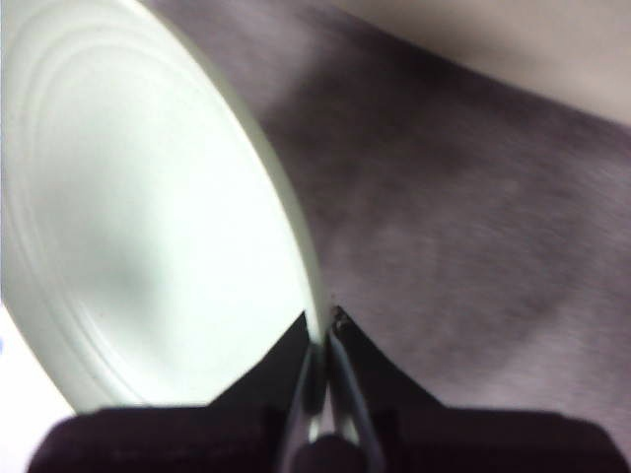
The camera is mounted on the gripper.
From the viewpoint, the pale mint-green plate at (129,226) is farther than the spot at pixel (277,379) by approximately 9 cm.
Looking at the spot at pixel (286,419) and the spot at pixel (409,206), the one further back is the spot at pixel (409,206).
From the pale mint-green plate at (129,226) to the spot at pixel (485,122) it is 16 cm.
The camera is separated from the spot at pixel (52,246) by 21 cm.
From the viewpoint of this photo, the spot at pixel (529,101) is 19 cm away.
